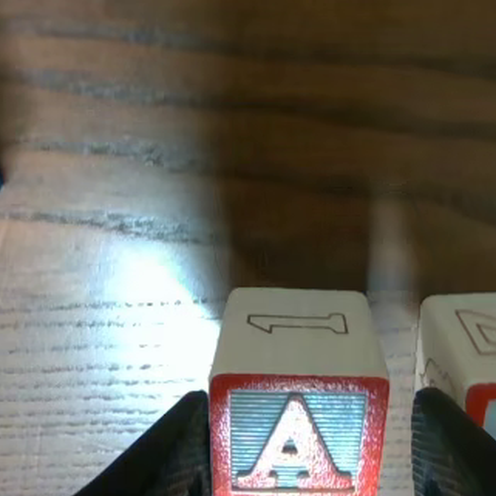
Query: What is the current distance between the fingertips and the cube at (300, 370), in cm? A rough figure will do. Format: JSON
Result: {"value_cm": 2}
